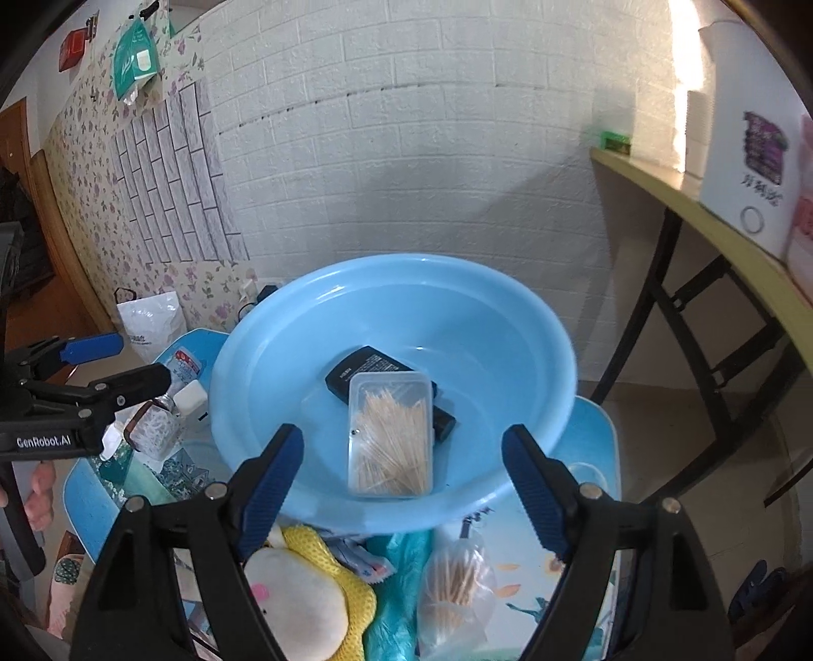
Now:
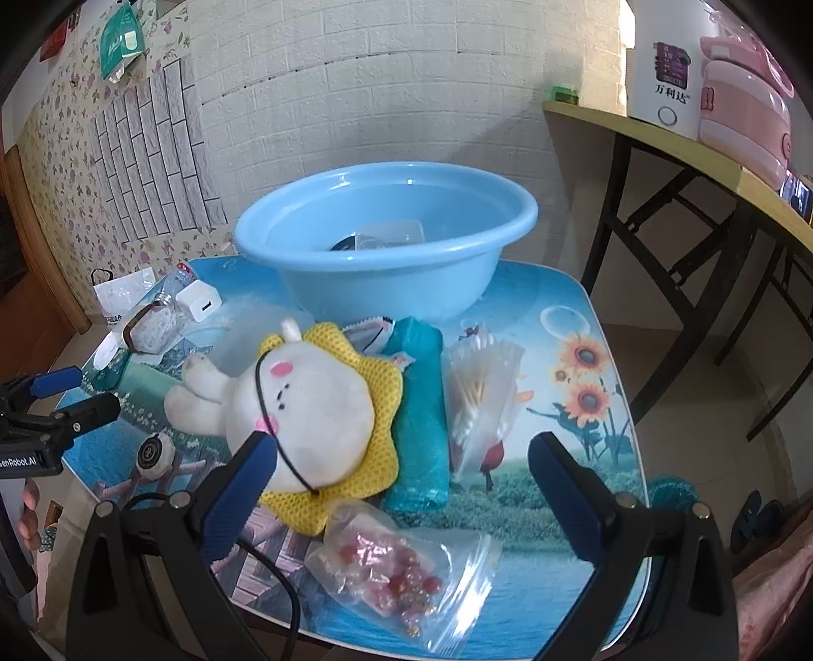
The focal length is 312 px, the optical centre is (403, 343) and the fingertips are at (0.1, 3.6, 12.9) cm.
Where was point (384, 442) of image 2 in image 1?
[354, 648]
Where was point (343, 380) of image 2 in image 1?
[320, 594]
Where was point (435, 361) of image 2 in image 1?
[418, 567]
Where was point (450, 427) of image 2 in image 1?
[420, 631]
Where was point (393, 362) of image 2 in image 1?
[370, 578]
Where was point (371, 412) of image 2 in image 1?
[345, 621]
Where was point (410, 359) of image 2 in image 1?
[391, 570]
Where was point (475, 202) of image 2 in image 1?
[501, 324]
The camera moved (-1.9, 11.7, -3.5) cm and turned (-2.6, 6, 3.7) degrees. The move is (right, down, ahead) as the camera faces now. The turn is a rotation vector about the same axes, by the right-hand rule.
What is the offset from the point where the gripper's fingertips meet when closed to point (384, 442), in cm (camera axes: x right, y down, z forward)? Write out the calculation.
Same point in image 1: (354, 648)
Lens distortion: too large to triangulate
Depth by eye ≈ 14.7 cm
Right of the camera ≈ -0.9 cm
Down from the camera ≈ 4.9 cm
Offset = (right, down, depth) − fingertips = (-0.9, 4.9, 14.7) − (0.1, 3.6, 12.9) = (-1.0, 1.3, 1.8) cm
Would the fingertips close on that exact spot? maybe
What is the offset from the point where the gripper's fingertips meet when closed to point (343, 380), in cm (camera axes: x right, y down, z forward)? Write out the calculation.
Same point in image 1: (320, 594)
Lens distortion: too large to triangulate
Depth by eye ≈ 14.9 cm
Right of the camera = (x − centre x) × depth / focal length = (343 − 403) × 14.9 / 312 = -2.9 cm
Down from the camera = (y − centre y) × depth / focal length = (380 − 343) × 14.9 / 312 = 1.8 cm
Offset = (right, down, depth) − fingertips = (-2.9, 1.8, 14.9) − (0.1, 3.6, 12.9) = (-3.0, -1.8, 2.0) cm
Would the fingertips close on that exact spot? no
